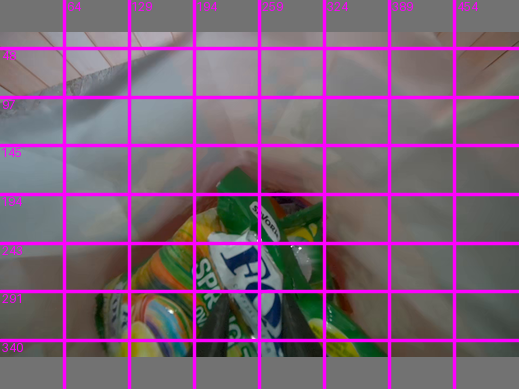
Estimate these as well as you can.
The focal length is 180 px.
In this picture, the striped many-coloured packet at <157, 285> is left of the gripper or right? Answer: Left
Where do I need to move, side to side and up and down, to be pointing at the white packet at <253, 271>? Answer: Right by 0.0in, up by 0.9in
